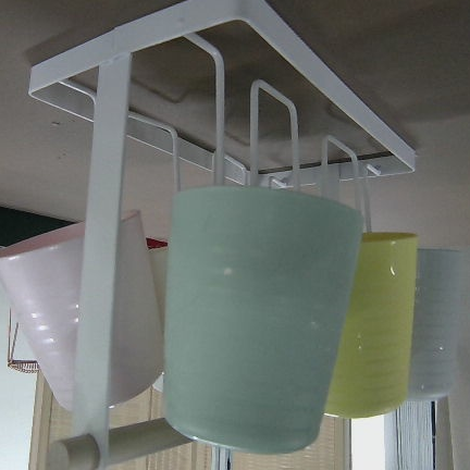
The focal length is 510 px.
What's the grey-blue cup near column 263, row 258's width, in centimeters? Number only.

6.2

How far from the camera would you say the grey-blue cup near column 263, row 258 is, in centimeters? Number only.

16.3

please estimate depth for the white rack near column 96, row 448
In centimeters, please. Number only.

18.5

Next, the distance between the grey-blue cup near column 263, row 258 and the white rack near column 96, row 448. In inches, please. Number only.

3.7

